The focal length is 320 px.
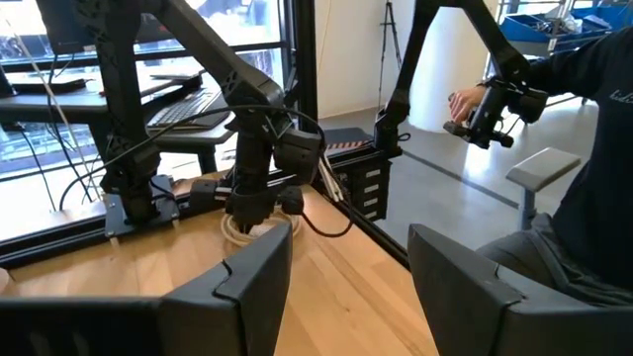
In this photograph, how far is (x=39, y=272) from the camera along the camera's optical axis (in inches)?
20.41

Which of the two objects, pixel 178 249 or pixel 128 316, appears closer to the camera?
pixel 128 316

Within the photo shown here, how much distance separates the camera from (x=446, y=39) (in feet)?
9.516

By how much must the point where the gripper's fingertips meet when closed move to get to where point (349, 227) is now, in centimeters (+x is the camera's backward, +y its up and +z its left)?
(-49.7, -6.9, -4.7)

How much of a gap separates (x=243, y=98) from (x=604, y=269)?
0.753 metres

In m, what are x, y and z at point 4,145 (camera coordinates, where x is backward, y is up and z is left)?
(-2.482, 0.277, 2.465)

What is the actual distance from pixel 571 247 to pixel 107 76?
0.945 metres

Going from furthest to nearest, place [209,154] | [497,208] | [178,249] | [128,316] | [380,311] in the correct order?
[497,208] > [209,154] > [178,249] > [380,311] > [128,316]

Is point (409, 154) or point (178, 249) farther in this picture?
point (409, 154)

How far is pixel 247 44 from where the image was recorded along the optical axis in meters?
3.393

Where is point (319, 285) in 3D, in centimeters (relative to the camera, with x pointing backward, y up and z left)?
(-48.3, -15.7, -0.1)

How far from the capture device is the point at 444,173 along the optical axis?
2.618 meters

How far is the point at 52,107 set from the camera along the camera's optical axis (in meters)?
0.890

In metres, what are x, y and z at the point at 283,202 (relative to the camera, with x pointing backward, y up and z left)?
(-0.544, -0.036, 0.061)

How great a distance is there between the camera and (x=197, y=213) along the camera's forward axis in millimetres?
657

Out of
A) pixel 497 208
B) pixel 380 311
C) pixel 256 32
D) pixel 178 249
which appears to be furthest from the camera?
pixel 256 32

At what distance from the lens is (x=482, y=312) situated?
65mm

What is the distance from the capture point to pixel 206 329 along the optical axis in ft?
0.150

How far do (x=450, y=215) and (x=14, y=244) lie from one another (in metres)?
2.084

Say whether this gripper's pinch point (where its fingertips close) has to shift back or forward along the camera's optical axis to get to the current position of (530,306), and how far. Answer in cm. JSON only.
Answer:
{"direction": "back", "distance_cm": 5.3}

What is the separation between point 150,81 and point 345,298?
1085mm

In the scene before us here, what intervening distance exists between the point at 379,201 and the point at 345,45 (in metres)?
2.982

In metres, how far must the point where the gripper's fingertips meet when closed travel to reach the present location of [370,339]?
0.347

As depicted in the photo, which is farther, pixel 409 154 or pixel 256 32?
pixel 256 32

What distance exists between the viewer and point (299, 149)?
0.474 m

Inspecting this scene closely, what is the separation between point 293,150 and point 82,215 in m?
0.473

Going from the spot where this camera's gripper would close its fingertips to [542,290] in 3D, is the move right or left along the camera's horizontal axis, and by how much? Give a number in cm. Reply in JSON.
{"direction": "right", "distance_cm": 3.4}
